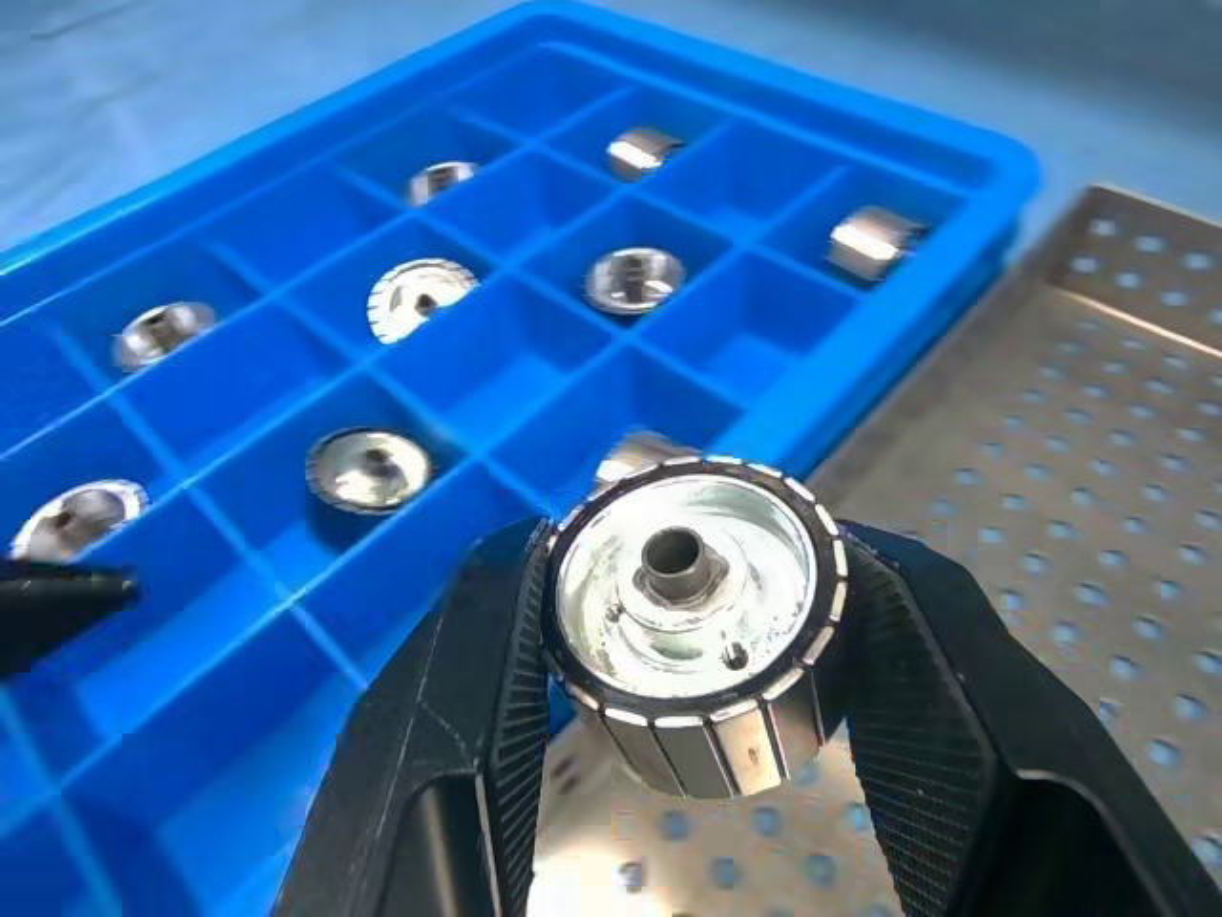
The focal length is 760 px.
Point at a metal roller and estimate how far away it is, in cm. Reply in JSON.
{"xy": [692, 642], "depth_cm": 8.0}
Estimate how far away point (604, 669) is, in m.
0.08
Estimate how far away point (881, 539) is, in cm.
8.2
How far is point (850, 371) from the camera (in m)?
0.19
